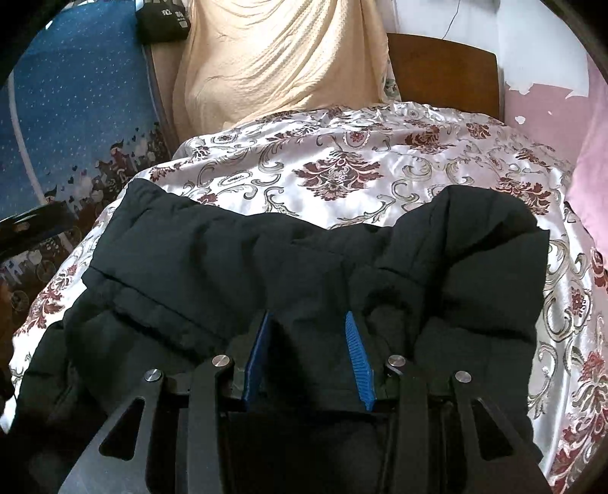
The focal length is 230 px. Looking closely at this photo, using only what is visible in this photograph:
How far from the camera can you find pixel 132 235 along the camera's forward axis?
142 mm

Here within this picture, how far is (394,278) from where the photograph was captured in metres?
0.12

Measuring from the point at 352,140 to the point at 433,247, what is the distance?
1.531 ft

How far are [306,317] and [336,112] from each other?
1.04 metres

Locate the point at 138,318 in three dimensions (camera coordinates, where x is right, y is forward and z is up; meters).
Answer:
(-0.090, 0.100, -0.033)

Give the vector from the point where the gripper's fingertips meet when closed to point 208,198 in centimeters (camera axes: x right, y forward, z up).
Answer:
(-16.8, 23.8, 13.6)

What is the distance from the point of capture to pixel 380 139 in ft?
1.65

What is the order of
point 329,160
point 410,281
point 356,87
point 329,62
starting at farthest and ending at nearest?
1. point 356,87
2. point 329,62
3. point 329,160
4. point 410,281

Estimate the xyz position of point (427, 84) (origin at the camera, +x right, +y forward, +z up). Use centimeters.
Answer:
(71.6, 95.2, 100.9)

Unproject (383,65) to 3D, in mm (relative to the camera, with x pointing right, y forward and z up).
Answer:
(442, 934, 1078)

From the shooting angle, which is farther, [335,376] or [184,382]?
[335,376]

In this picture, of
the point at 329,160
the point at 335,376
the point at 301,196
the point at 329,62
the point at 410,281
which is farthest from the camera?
the point at 329,62

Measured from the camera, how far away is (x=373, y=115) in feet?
2.85

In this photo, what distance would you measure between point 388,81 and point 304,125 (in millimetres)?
873

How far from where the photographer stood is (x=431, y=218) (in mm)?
131

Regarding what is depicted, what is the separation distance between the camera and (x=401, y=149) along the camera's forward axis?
1.537 ft

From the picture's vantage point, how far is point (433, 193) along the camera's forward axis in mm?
332

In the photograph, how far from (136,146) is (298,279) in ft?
3.84

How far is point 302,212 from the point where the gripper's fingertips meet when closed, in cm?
22.3

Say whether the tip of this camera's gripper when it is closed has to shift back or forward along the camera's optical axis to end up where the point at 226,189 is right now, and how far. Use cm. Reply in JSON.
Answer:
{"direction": "forward", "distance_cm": 25.7}

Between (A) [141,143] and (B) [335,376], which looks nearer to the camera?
(B) [335,376]

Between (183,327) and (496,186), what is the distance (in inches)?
21.14

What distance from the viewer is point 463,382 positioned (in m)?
0.06

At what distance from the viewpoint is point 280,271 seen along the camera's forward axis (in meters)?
0.13

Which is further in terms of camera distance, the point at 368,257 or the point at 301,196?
the point at 301,196

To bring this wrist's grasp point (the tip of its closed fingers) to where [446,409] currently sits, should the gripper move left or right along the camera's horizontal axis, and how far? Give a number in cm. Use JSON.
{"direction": "right", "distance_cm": 4.4}
